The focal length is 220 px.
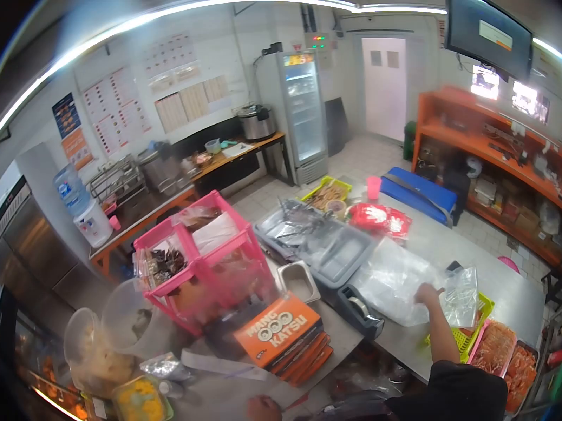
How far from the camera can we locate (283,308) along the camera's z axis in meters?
0.461

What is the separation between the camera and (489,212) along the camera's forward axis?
1394 mm

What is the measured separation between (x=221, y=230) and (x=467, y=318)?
35.93 inches

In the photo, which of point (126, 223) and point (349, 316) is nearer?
point (349, 316)

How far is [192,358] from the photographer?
558 mm

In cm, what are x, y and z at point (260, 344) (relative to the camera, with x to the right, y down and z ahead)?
(-4.7, 28.3, 39.3)

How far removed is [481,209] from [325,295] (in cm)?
200.2

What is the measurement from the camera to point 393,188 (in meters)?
1.085

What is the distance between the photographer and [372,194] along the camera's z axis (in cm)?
108.4

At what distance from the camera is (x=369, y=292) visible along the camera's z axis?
68.6cm

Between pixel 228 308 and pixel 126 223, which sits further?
pixel 126 223

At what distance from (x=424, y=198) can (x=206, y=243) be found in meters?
1.107

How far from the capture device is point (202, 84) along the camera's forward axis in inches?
70.74

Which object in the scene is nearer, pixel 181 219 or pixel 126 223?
pixel 181 219

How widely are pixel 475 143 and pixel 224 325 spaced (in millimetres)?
2587

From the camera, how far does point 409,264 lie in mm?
731

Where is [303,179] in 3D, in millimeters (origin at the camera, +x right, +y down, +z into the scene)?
(251, -357, 2448)

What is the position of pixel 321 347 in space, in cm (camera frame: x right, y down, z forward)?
(10.7, 38.0, 50.6)

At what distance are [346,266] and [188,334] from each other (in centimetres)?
62.5

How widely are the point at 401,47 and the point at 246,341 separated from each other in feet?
11.702

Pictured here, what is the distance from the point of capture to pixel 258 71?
1.912 meters
